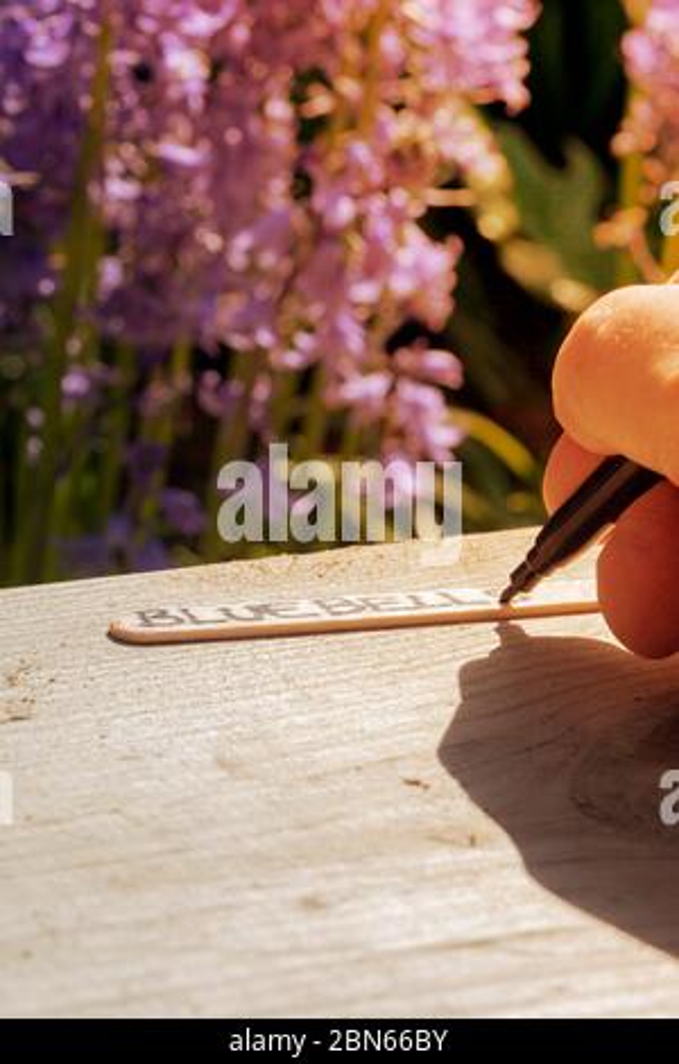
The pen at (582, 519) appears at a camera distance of 425 mm.
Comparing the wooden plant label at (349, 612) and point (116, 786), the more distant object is the wooden plant label at (349, 612).
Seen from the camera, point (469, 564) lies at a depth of 474 mm.
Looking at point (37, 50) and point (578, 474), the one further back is point (37, 50).
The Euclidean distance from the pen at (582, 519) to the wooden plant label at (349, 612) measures 38 mm.
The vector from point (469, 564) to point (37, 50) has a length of 230 mm.
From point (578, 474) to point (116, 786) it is 81 mm.
